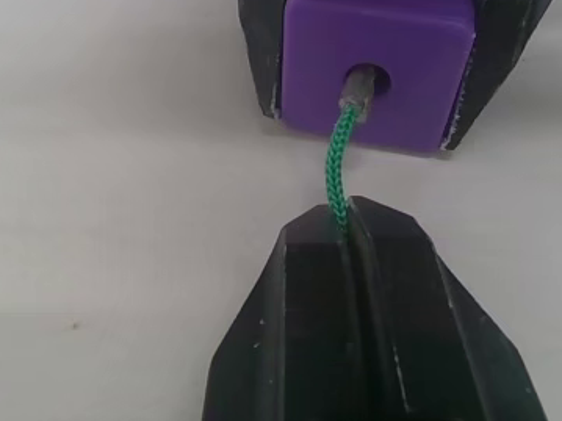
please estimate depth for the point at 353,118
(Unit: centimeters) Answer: About 10.1 cm.
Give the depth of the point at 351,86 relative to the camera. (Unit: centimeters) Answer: About 10.0 cm.
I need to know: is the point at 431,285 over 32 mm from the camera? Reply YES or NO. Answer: YES
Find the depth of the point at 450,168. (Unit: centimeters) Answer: I'd estimate 11.0 cm.
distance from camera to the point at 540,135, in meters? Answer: 0.113 m.
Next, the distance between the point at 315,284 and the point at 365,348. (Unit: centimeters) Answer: I'd say 1.0 cm.
